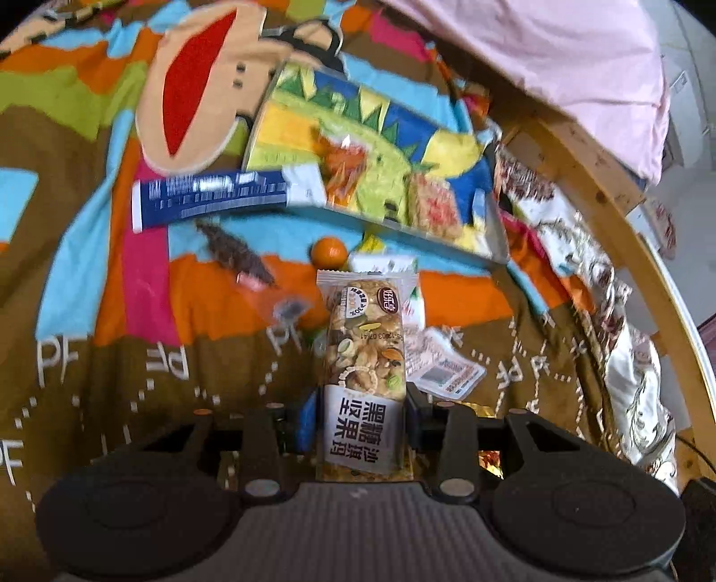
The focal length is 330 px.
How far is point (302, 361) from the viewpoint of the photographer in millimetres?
220

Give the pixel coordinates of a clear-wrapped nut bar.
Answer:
[365,358]

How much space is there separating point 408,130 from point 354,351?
1.485 feet

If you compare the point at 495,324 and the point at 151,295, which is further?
the point at 495,324

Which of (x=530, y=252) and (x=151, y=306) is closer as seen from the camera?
(x=151, y=306)

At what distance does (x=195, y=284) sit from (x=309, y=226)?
13.4 centimetres

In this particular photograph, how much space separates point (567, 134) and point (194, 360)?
2.790 ft

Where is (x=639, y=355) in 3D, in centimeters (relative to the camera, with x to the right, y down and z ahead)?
(45.2, 7.3, 39.0)

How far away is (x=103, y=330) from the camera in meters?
0.149

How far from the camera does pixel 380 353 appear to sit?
0.460 feet

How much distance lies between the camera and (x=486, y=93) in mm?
590

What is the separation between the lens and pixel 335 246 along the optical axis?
30.0 cm

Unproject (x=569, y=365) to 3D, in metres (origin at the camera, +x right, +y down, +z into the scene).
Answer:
(0.273, 0.072, 0.365)

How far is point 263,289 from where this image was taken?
0.806 feet

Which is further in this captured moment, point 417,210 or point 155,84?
point 417,210

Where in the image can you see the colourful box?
[372, 170]

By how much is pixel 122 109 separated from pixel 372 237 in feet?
0.938

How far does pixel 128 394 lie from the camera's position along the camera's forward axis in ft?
0.465

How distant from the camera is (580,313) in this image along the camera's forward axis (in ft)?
1.327
